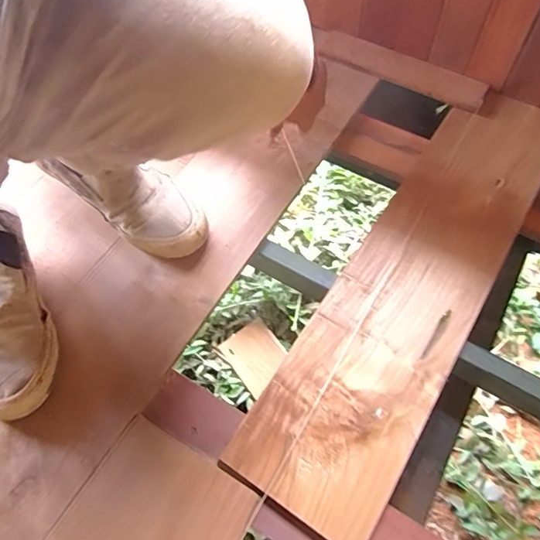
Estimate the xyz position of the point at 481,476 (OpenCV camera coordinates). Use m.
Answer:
(0.653, 0.634, 1.389)

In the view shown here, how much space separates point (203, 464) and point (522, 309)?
5.123 feet

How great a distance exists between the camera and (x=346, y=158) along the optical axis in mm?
734

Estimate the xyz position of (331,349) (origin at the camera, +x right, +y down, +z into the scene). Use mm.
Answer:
(76, 97, 560)

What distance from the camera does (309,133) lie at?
72.6 centimetres

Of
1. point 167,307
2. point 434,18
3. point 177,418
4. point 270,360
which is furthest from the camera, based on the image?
point 270,360

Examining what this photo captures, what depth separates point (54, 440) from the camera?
52.9cm

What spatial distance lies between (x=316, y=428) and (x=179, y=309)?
224 mm

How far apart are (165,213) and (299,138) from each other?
0.248 metres

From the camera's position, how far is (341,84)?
81.2 centimetres

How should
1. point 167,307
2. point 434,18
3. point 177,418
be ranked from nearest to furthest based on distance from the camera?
point 177,418
point 167,307
point 434,18

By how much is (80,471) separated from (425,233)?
1.677 ft

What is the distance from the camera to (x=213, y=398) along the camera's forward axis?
22.09 inches

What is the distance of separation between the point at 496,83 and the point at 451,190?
24.7 centimetres

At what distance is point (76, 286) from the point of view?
0.622 m

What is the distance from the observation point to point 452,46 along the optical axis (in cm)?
72.8

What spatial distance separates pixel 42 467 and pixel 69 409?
63 mm

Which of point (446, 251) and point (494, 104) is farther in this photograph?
point (494, 104)

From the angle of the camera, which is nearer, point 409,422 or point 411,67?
point 409,422

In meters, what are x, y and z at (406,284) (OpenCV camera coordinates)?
(0.182, 0.019, 0.596)

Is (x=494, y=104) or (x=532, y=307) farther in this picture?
(x=532, y=307)

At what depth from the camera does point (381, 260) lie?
0.614 m

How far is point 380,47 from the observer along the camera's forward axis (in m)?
0.794
